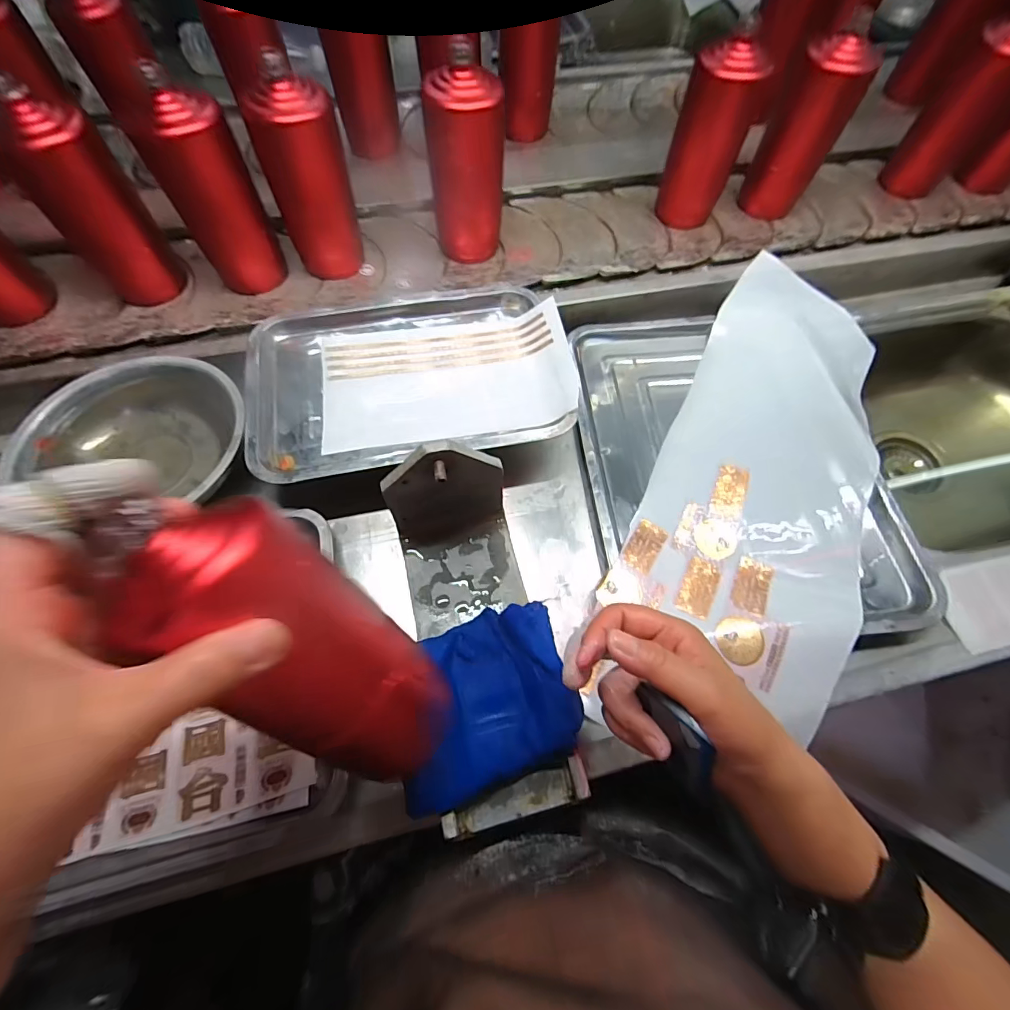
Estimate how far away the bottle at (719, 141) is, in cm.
55.8
